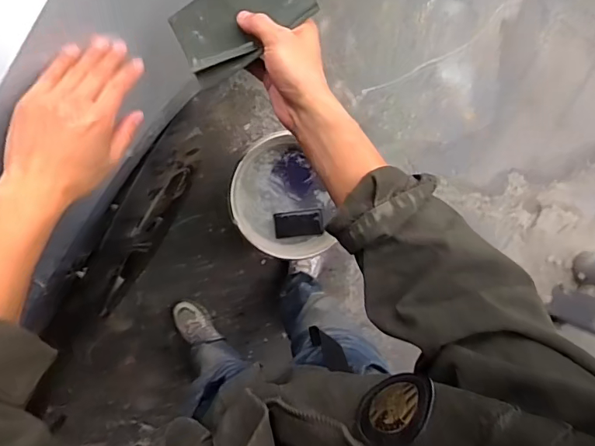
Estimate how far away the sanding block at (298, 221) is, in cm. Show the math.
Edge pixels: (274, 226), (323, 221)
True size ~ 13.2 cm
Size in pixels = sqrt((323 - 274)**2 + (226 - 221)**2) = 49 px
Focal length ~ 470 px
Distance from the camera = focal length * true size / size in pixels = 470 * 13.2 / 49 = 126.6 cm
